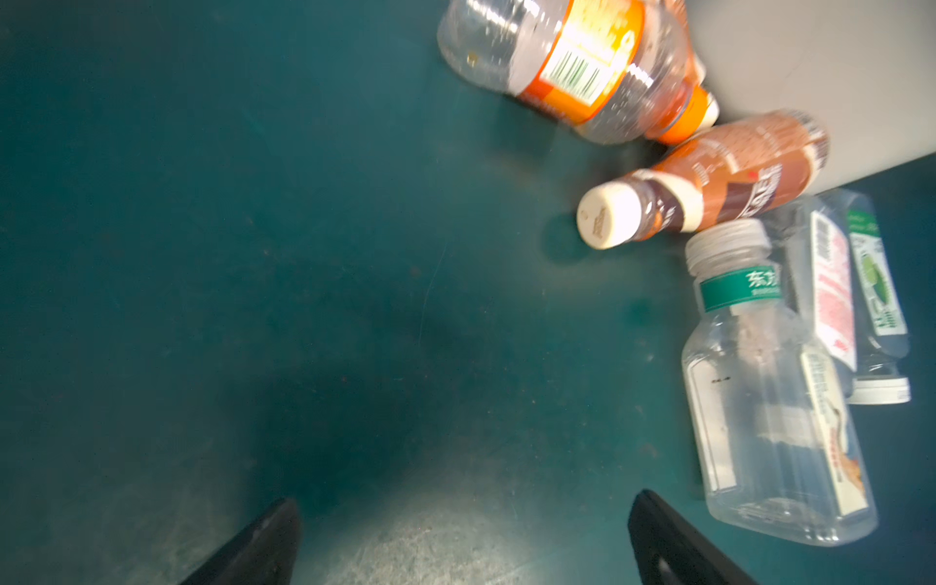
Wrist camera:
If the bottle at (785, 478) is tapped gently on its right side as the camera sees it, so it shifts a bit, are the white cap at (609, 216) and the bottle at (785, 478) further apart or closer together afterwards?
Closer together
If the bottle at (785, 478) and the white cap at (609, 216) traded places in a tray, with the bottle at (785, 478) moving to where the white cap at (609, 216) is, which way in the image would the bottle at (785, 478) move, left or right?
Left
